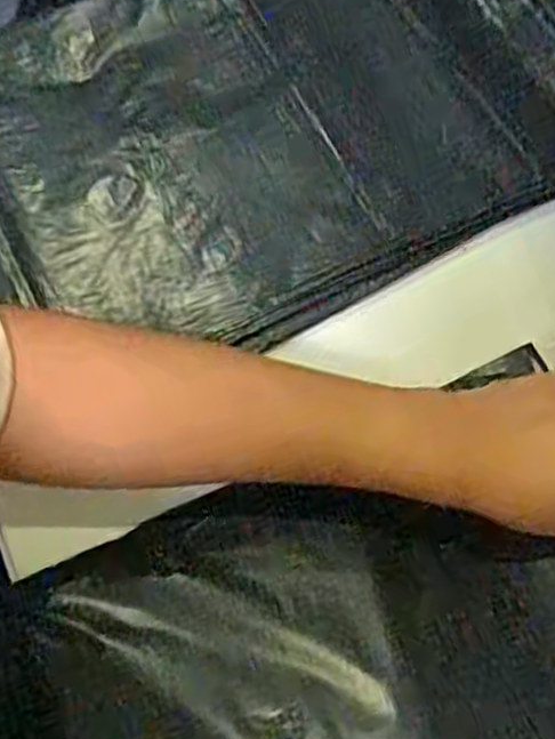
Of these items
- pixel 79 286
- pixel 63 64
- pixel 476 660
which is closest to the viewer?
pixel 476 660

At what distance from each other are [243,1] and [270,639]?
46.0cm

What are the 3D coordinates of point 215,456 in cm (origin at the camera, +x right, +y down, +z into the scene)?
(-3.0, 4.1, 39.0)

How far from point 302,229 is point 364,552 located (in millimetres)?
212

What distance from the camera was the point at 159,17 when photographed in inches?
23.25

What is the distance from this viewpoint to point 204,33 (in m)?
0.587

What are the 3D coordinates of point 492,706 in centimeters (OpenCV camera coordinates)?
(10.4, 16.2, 39.1)

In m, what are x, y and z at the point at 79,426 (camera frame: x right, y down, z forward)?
(-0.092, 0.026, 0.373)

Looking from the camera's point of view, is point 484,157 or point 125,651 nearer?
point 125,651

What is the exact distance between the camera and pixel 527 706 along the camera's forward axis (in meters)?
0.389

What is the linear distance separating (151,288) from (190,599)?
7.61 inches

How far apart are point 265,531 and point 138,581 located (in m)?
0.071

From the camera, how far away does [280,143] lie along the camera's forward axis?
1.742 feet

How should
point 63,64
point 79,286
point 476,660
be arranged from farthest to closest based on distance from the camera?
point 63,64 > point 79,286 > point 476,660

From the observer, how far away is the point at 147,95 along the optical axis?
21.88 inches

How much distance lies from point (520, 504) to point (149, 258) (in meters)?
0.272

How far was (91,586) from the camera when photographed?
1.378ft

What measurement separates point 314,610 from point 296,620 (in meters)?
0.011

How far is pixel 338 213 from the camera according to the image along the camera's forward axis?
52.0cm

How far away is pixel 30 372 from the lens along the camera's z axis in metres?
0.362

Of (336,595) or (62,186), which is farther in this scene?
(62,186)

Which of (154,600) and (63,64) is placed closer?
(154,600)

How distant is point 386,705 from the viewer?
397 millimetres
